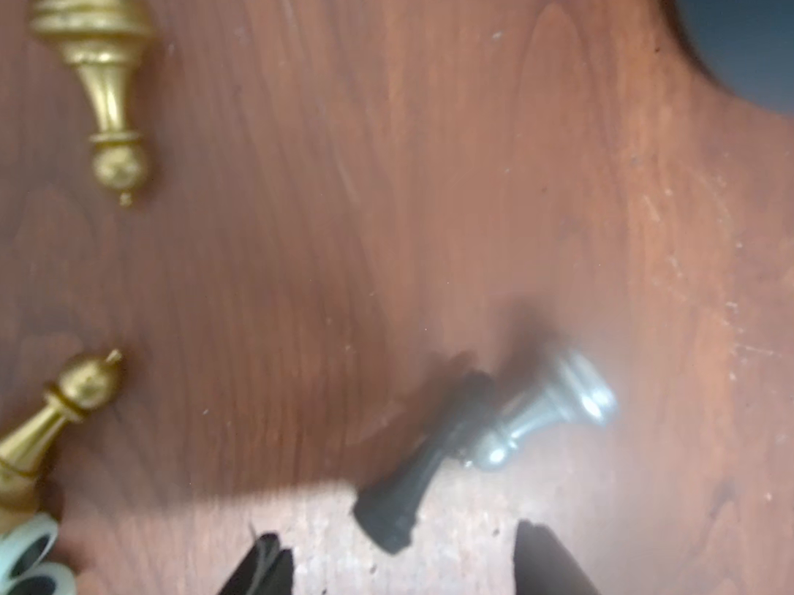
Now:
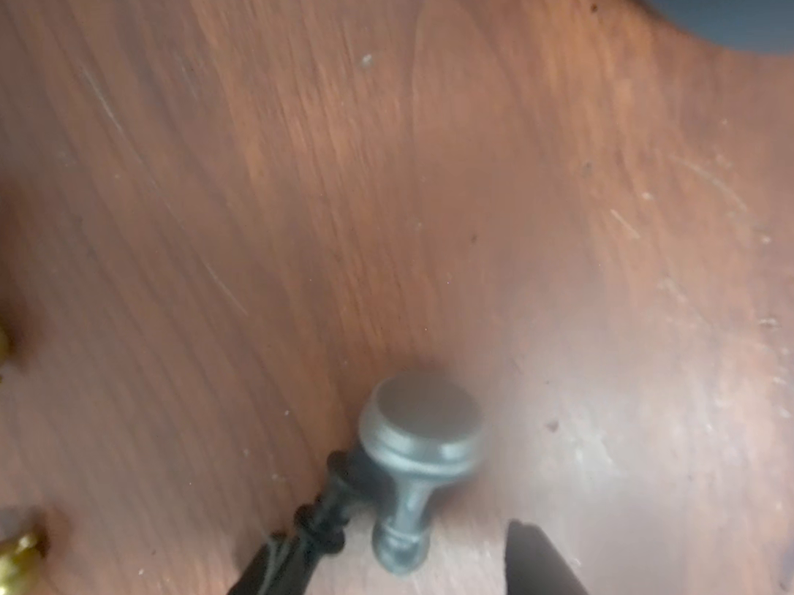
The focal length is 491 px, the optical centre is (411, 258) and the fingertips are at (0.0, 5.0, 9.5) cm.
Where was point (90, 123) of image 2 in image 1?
[270, 15]
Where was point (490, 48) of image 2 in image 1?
[583, 55]
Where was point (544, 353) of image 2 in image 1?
[577, 291]
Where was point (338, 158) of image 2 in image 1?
[459, 100]
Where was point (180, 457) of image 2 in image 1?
[270, 313]
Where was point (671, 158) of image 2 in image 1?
[688, 169]
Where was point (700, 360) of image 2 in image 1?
[684, 324]
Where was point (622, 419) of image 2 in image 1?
[623, 358]
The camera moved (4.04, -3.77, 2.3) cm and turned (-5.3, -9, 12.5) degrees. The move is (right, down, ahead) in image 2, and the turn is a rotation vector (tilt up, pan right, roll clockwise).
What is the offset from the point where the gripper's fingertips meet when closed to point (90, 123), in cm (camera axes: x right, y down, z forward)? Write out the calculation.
Match in image 1: (270, 15)
Lens distortion: small
With the camera's turn undone = (270, 15) rotated by (5.3, 9, -12.5) degrees = (291, -4)
Shift in x = 291 − 90 = 201 px
Pixels from centre = 291 − 411 = -120 px
Depth = (focal length × move right − pixels from centre × move ahead) / shift = (491 × 4.04 − (-120) × 2.3) / 201 = (1983.64 − (-276)) / 201 = 2259.64 / 201 = 11.2 cm
Right of the camera ≈ -7.3 cm
Down from the camera ≈ -2.9 cm
From the fingertips = (right, down, depth) − fingertips = (-7.3, -2.9, 11.2) − (0.0, 5.0, 9.5) = (-7.3, -7.9, 1.7) cm
Between the fingers? no
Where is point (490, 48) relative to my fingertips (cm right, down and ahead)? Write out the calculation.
Match in image 1: (583, 55)
Lens distortion: small
With the camera's turn undone = (583, 55) rotated by (5.3, 9, -12.5) degrees = (625, -62)
Shift in x = 625 − 490 = 135 px
Pixels from centre = 625 − 411 = 214 px
Depth = (focal length × move right − pixels from centre × move ahead) / shift = (491 × 4.04 − 214 × 2.3) / 135 = (1983.64 − 492.2) / 135 = 1491.44 / 135 = 11.0 cm
Right of the camera ≈ 1.8 cm
Down from the camera ≈ -4.4 cm
From the fingertips = (right, down, depth) − fingertips = (1.8, -4.4, 11.0) − (0.0, 5.0, 9.5) = (1.8, -9.4, 1.5) cm
Between the fingers? no
